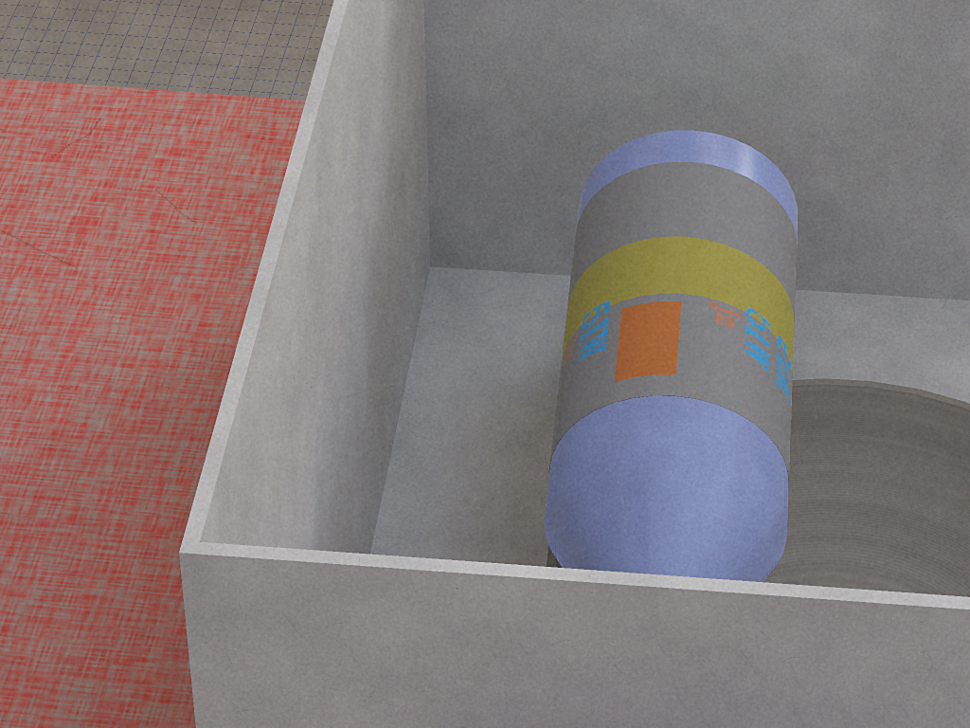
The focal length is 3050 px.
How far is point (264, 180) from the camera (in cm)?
119.6
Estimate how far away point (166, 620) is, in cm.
100.4
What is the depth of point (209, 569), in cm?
70.8
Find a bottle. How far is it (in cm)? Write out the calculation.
Location: (677, 364)
Edge pixels: (564, 344), (792, 361)
Apparent size = sqrt((792 - 564)^2 + (361 - 344)^2) = 229 px
Physical size: about 6.7 cm
Depth = focal length * physical size / apparent size = 3050 * 6.7 / 229 = 89.2 cm
